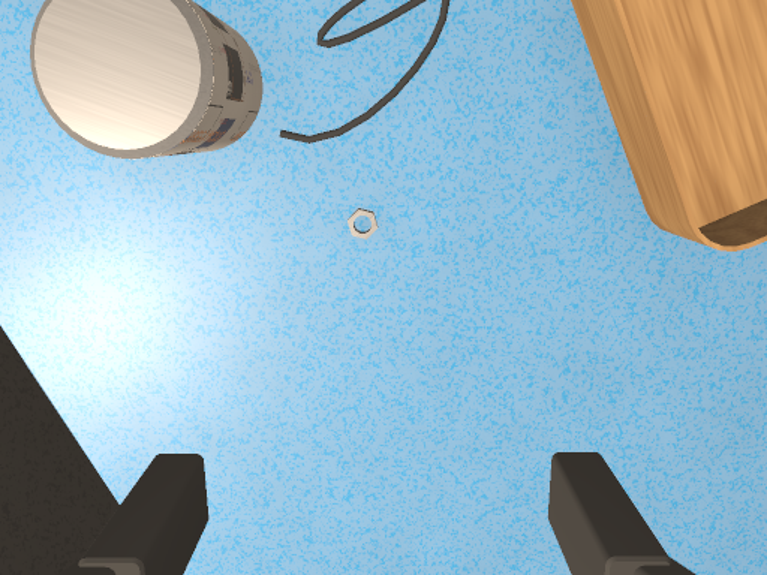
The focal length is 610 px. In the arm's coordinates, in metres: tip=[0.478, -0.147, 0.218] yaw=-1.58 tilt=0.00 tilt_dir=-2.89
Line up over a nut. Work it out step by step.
Nut: pixel (366, 232)
Where the gripper would land: (383, 248)
Error right in the picture ≈ -0.010 m
Error up in the picture ≈ 0.011 m
Picture right, in the arm's axes = (cos(yaw), sin(yaw)) = (cos(-1.58), sin(-1.58)) = (-0.009, -1.000)
Picture up, in the arm's axes = (-sin(yaw), cos(yaw)) = (1.000, -0.009)
Move = error right × picture right + error up × picture up = -0.010 × (-0.009, -1.000) + 0.011 × (1.000, -0.009) = (0.011, 0.010) m
New position = tip + move = (0.478, -0.147) + (0.011, 0.010) = (0.489, -0.137) m
Distance to move = √(0.011² + 0.010²) = 0.015 m
Lined up before moving (within 0.02 m)? 0.015 < 0.02, so yes
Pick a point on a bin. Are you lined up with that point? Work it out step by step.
Bin: pixel (695, 110)
Where the gripper would land: (383, 248)
Error right in the picture ≈ 0.179 m
Error up in the picture ≈ 0.080 m
Picture right, in the arm's axes = (cos(yaw), sin(yaw)) = (cos(-1.58), sin(-1.58)) = (-0.009, -1.000)
Picture up, in the arm's axes = (-sin(yaw), cos(yaw)) = (1.000, -0.009)
Move = error right × picture right + error up × picture up = 0.179 × (-0.009, -1.000) + 0.080 × (1.000, -0.009) = (0.078, -0.180) m
New position = tip + move = (0.478, -0.147) + (0.078, -0.180) = (0.556, -0.327) m
Distance to move = √(0.078² + (-0.180)²) = 0.196 m
Lined up (within 0.02 m)? 0.196 ≥ 0.02, so no
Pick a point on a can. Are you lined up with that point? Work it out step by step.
Can: pixel (144, 75)
Where the gripper would land: (383, 248)
Error right in the picture ≈ -0.094 m
Error up in the picture ≈ 0.091 m
Picture right, in the arm's axes = (cos(yaw), sin(yaw)) = (cos(-1.58), sin(-1.58)) = (-0.009, -1.000)
Picture up, in the arm's axes = (-sin(yaw), cos(yaw)) = (1.000, -0.009)
Move = error right × picture right + error up × picture up = -0.094 × (-0.009, -1.000) + 0.091 × (1.000, -0.009) = (0.092, 0.093) m
New position = tip + move = (0.478, -0.147) + (0.092, 0.093) = (0.570, -0.054) m
Distance to move = √(0.092² + 0.093²) = 0.131 m
Lined up (within 0.02 m)? 0.131 ≥ 0.02, so no
